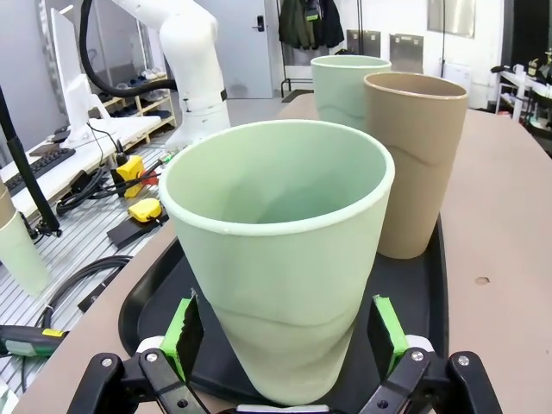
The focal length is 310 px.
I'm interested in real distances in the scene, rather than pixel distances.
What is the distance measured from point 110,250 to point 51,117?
2.607 meters

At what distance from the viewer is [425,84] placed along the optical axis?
23.7 centimetres

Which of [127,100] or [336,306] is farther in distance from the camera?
[127,100]

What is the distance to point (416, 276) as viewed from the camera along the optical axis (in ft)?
0.852

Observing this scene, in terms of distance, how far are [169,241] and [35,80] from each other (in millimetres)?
2838

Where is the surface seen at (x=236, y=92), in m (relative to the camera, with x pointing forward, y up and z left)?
(3.984, 1.695, 0.556)

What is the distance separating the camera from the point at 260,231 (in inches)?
3.14

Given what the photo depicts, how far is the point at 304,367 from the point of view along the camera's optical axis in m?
0.137

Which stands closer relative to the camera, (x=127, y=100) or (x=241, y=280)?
(x=241, y=280)

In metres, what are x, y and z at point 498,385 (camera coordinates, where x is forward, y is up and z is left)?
(0.165, -0.124, -0.164)

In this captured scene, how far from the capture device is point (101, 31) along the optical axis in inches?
97.34

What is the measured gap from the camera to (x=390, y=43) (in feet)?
10.503

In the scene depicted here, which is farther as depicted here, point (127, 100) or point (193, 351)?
point (127, 100)

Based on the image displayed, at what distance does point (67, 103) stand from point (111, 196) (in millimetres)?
286

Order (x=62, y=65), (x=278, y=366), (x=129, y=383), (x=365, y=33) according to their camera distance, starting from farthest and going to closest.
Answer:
(x=365, y=33), (x=62, y=65), (x=278, y=366), (x=129, y=383)

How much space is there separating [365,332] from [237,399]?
0.350 ft

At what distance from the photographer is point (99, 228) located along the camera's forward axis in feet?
2.023

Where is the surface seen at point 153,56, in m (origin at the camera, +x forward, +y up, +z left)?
(3.332, 2.015, 1.545)

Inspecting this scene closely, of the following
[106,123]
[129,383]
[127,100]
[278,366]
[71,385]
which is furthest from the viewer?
[127,100]

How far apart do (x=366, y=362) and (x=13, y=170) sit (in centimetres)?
124.2

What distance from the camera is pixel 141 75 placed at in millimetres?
2901

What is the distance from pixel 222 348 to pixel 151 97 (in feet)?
11.192

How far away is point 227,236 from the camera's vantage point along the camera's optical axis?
8.3cm
